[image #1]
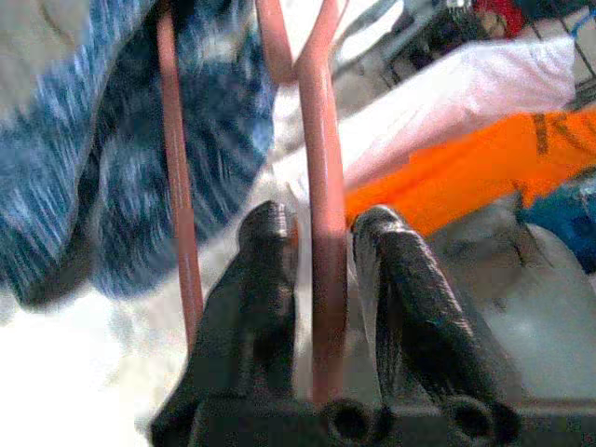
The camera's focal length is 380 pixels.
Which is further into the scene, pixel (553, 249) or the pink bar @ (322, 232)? Pixel (553, 249).
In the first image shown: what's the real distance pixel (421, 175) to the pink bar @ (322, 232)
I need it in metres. Roughly 0.787m.
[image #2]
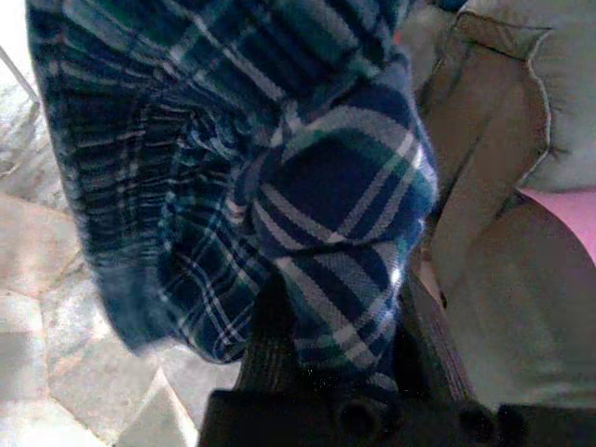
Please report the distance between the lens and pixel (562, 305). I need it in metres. Roughly 0.412m.
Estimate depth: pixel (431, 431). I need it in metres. Roughly 0.059m.
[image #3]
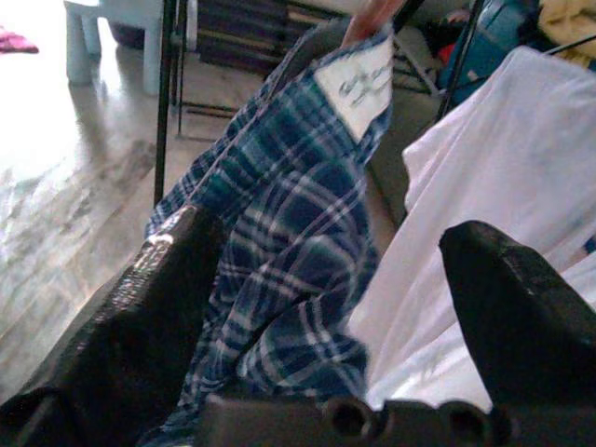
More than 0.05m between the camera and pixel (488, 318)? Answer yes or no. Yes.
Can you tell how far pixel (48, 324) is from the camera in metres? Roughly 0.726m.
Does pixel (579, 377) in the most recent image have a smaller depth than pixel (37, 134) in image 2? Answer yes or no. Yes.
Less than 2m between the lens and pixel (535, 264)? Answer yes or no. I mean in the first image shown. Yes.
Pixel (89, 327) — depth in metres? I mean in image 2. Roughly 0.728m.
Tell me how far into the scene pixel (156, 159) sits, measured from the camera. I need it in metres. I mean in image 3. Roughly 0.649m.
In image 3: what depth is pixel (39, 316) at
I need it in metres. Roughly 0.731m.
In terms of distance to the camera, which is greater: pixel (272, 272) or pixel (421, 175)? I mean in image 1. Pixel (421, 175).
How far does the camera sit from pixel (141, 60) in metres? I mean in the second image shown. Roughly 0.076m.
